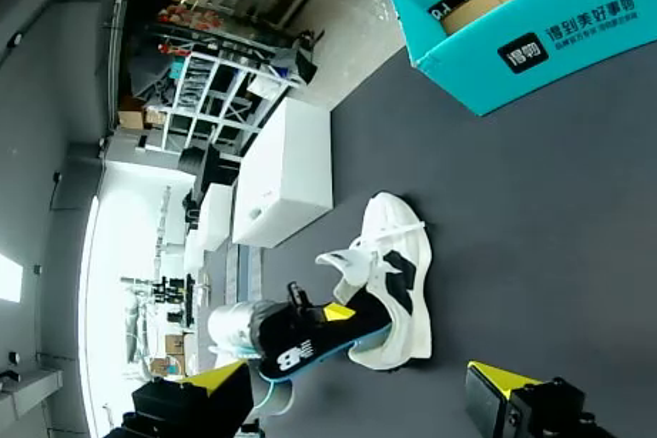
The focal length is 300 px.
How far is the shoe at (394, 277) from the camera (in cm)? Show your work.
Physical span ≈ 14.9 cm
Edges: (337, 298), (428, 266)
Span in pixels = √((428 − 337)² + (298 − 266)²) = 96 px
Distance = focal length × physical span / span in pixels = 300 × 14.9 / 96 = 46.6 cm
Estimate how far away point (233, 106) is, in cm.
384.4
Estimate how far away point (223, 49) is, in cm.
237.9
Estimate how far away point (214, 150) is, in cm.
335.9
